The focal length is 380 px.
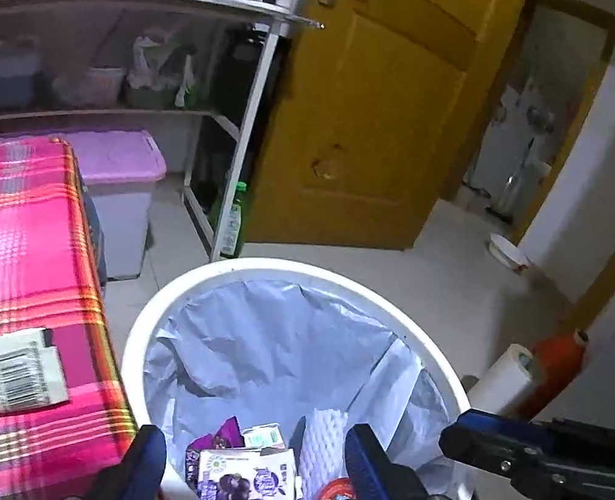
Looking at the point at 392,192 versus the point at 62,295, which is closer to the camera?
the point at 62,295

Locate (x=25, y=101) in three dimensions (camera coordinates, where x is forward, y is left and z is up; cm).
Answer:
(76.5, 73.2, 46.5)

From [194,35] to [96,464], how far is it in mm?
1217

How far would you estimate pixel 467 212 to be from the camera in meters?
2.79

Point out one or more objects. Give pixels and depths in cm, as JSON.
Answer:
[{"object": "wooden door", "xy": [385, 108], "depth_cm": 116.6}, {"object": "pink plaid table", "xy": [6, 249], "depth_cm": 18.1}, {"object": "pink-lidded tub", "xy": [122, 163], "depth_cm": 75.6}, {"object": "white bin", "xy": [153, 322], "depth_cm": 20.7}, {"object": "purple drink carton", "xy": [244, 481], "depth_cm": 22.4}]

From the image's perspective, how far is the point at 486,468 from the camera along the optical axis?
5.49 inches

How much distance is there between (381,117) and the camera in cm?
118.1

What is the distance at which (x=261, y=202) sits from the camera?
1159 mm

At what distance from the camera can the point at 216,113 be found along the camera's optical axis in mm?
1044

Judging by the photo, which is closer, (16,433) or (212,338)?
(16,433)

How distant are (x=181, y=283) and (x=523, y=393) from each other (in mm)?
860

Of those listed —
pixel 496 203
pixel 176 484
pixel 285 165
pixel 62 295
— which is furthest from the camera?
pixel 496 203

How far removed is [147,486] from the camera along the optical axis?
0.08 metres

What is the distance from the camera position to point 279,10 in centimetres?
71.3

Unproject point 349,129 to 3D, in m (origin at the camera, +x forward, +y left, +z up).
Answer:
(1.155, -0.141, 0.389)

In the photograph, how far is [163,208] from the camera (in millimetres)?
1273

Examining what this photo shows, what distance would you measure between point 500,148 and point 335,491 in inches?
131.86

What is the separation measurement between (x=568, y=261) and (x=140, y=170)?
8.014ft
